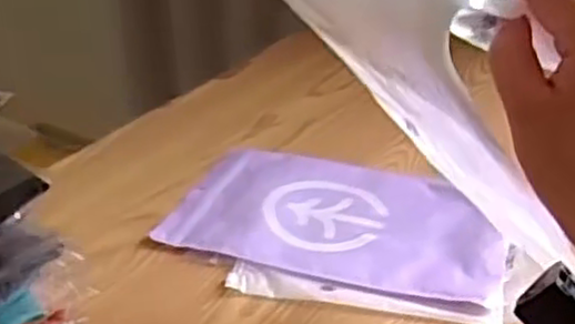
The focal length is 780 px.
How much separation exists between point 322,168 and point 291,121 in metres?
0.119

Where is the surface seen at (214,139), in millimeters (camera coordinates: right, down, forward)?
(-82, -25, 909)

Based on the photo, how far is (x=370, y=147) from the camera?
0.898m

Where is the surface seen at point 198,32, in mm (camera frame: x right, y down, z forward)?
(-195, -283, 1779)

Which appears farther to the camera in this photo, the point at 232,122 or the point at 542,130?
the point at 232,122

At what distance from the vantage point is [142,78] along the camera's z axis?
182.8 cm

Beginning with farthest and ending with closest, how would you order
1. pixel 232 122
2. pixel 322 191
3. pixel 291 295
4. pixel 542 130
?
pixel 232 122 → pixel 322 191 → pixel 291 295 → pixel 542 130

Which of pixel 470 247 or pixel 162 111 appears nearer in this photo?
pixel 470 247

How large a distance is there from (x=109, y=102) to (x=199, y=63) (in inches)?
9.58

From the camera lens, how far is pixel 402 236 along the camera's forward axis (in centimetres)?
72.9

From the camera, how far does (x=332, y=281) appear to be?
666mm

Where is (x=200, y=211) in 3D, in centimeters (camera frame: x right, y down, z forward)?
(-8.4, 4.9, 76.6)

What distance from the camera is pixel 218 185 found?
81.3 centimetres

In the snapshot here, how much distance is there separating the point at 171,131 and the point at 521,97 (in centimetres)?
63.2

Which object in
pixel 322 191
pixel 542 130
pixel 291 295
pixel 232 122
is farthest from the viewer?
pixel 232 122

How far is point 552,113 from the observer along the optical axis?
32.5 centimetres

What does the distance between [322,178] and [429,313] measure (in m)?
0.240

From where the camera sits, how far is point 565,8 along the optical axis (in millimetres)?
317

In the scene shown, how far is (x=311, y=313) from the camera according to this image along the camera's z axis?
0.629 metres

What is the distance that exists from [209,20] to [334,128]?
905mm

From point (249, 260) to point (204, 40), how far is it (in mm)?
1160

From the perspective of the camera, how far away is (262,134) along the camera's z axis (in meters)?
0.925
